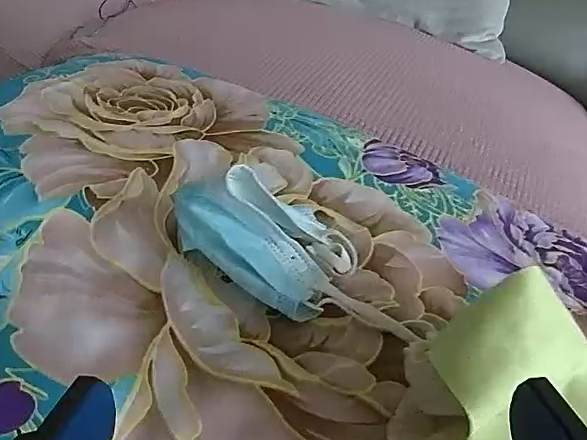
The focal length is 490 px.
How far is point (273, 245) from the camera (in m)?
0.252
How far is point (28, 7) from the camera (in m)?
0.635
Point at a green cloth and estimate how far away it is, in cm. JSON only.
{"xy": [517, 334], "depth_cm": 16.5}
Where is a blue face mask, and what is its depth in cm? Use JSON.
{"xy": [273, 247], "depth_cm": 25.1}
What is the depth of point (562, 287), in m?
0.325
